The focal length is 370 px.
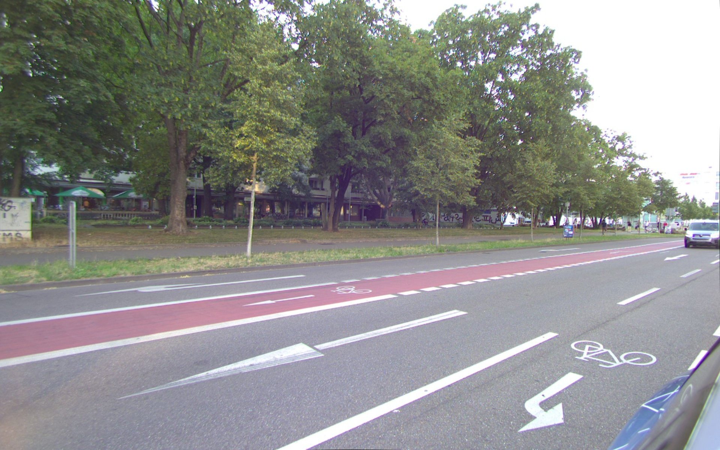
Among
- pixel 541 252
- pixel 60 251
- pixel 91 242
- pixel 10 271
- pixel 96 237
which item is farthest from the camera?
pixel 541 252

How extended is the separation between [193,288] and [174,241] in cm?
852

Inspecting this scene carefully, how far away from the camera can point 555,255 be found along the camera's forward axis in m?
16.5

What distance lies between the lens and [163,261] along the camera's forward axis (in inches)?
437

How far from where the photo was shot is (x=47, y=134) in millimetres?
10349

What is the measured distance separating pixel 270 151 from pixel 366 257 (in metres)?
5.04

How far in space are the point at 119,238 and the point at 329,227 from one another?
11.6m

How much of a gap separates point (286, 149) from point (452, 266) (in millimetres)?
6367

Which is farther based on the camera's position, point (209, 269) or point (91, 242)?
point (91, 242)

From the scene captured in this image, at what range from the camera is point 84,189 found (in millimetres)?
36023

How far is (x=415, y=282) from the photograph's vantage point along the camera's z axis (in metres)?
8.86

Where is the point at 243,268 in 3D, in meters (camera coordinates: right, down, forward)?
(-3.23, 1.34, 10.77)

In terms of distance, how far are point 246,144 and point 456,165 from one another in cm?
1043

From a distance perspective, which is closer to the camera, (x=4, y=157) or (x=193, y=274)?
(x=193, y=274)

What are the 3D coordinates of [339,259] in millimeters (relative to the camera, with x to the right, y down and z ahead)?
(-550, 1303, 13029)

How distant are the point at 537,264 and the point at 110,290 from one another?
12.3m

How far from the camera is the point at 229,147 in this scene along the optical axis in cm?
1178

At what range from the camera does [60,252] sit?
1241cm

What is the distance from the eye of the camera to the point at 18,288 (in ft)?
25.1

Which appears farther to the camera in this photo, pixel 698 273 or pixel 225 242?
pixel 225 242

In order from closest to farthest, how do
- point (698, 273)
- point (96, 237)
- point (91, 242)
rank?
point (698, 273), point (91, 242), point (96, 237)

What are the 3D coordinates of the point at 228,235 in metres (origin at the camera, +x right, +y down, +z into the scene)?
(-6.23, 0.69, 18.27)

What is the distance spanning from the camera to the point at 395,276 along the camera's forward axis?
973cm
